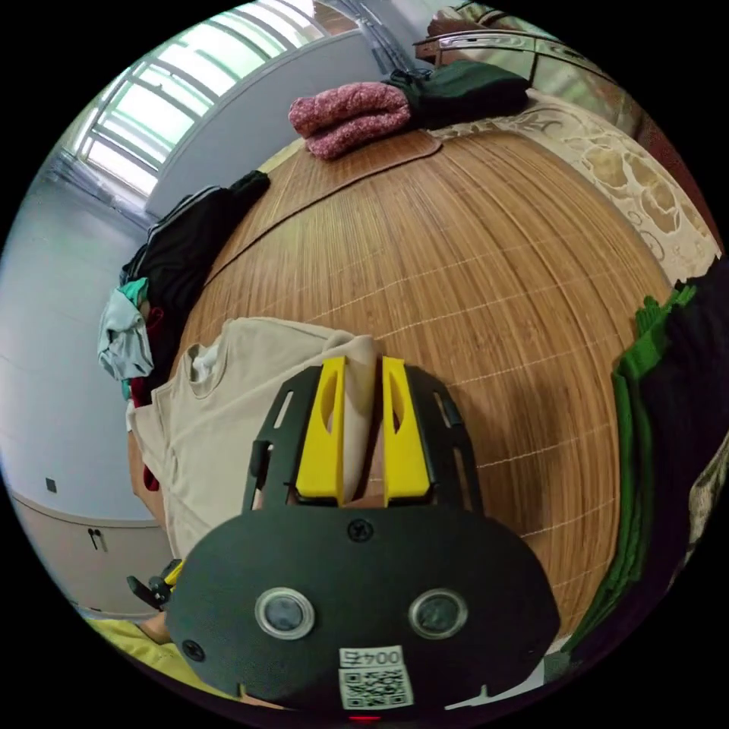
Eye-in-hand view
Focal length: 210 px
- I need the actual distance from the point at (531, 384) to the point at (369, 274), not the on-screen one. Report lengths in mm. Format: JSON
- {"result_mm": 242}
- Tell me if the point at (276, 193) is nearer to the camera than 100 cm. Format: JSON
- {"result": true}
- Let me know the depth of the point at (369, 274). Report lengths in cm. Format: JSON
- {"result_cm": 28.0}
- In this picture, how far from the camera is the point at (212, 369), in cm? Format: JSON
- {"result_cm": 39.5}
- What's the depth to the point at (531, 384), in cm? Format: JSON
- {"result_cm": 16.5}
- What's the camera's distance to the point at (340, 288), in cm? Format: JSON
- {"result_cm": 29.6}
